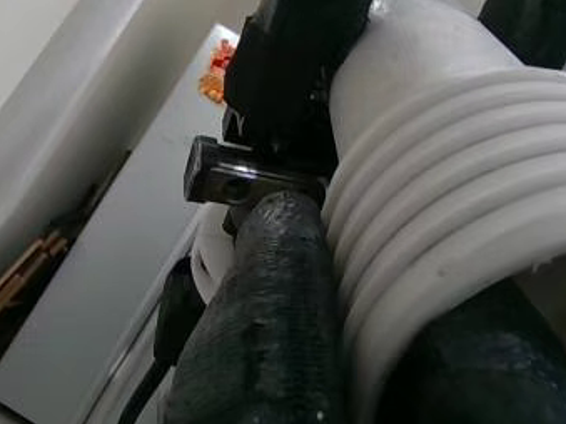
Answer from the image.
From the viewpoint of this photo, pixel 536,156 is 63 millimeters away.
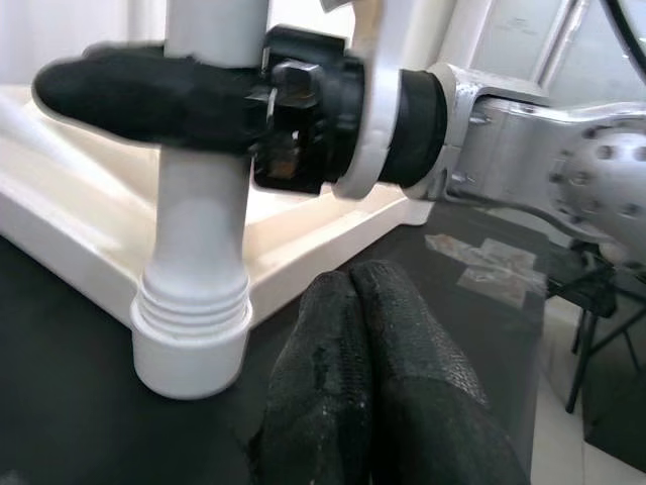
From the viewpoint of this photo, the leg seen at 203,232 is 174 millimeters away.
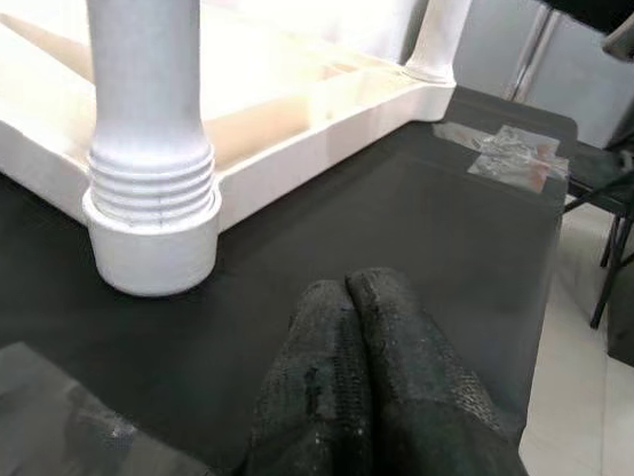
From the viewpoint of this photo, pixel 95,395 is 157 millimeters away.
